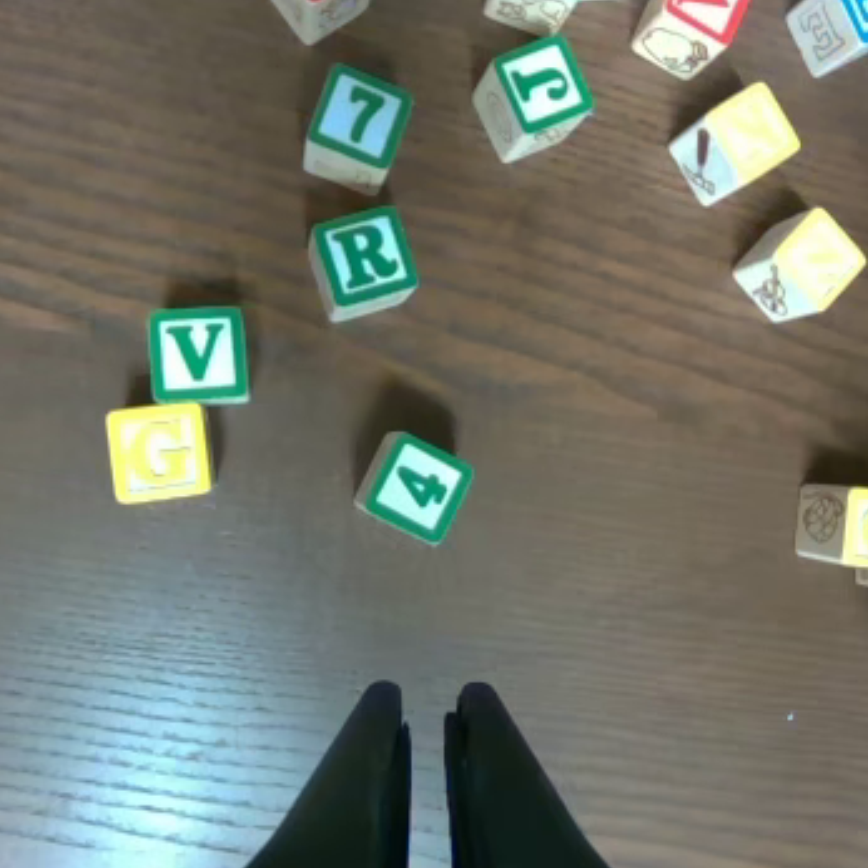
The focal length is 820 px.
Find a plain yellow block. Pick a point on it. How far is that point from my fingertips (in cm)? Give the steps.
Where the fingertips would meet: at (414, 728), depth ~ 9.5 cm
Plain yellow block: at (156, 435), depth ~ 26.4 cm
Ahead = object depth - fingertip depth = 26.4 - 9.5 = 16.9 cm
Right of the fingertips ~ -8.5 cm
Down from the fingertips ~ -3.5 cm
Total distance = sqrt(ahead**2 + right**2 + down**2) = sqrt(16.9**2 + (-8.5)**2 + (-3.5)**2) = 19.2 cm
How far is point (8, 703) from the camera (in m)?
0.283
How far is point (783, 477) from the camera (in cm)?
33.9
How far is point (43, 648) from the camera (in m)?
0.285
